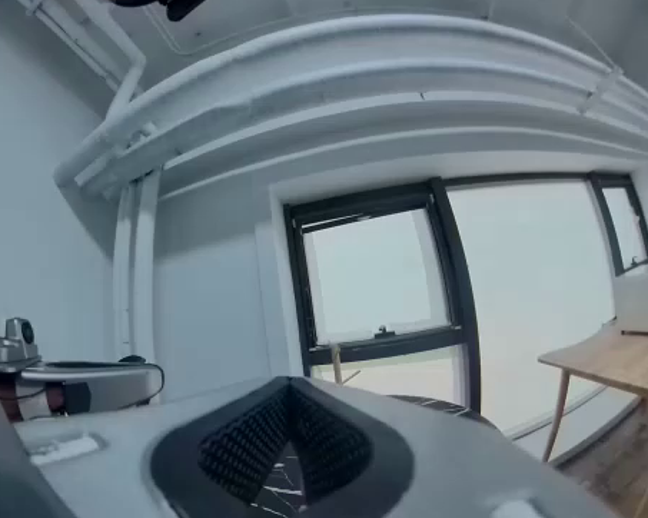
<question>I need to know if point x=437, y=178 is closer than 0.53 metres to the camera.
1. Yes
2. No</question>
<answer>2</answer>
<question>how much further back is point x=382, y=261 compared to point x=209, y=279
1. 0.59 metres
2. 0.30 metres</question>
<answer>2</answer>
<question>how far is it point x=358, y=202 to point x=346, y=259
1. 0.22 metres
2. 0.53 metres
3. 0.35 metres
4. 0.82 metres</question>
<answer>3</answer>
